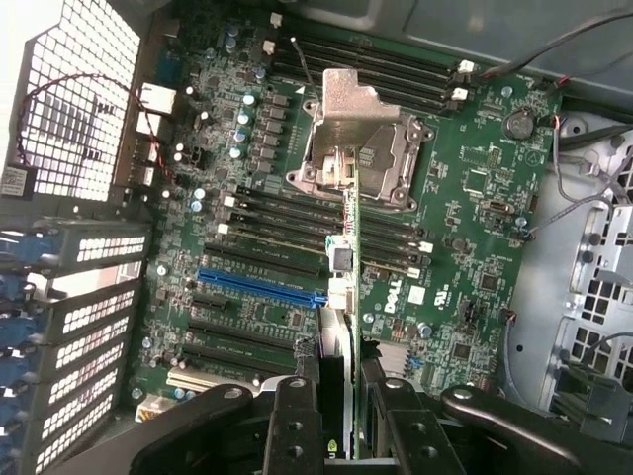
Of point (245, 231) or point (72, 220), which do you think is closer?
point (72, 220)

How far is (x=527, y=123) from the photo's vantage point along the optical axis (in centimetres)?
29.4

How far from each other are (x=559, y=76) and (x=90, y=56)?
31.9 cm

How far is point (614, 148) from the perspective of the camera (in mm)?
320

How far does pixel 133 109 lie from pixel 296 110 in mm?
116

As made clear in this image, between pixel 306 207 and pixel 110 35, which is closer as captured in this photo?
pixel 110 35

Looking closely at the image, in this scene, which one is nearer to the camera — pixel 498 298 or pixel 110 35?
pixel 110 35

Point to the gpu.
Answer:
(342, 267)

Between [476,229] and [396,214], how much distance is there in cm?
6.4

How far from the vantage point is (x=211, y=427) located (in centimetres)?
9.2

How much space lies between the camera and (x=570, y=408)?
9.82 inches

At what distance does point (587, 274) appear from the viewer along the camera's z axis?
0.318 m

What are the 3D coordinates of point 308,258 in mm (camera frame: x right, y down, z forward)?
(-6, 13, 301)

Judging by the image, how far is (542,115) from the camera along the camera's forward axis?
30.1 centimetres

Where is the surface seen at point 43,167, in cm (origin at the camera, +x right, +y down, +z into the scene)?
(-13.8, -3.8, 19.5)

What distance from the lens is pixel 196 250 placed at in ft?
0.990

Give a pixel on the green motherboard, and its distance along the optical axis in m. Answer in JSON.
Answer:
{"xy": [466, 198], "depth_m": 0.302}

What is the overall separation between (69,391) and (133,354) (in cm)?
7.5

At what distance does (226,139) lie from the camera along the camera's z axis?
29.8cm

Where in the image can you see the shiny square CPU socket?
[351,139]
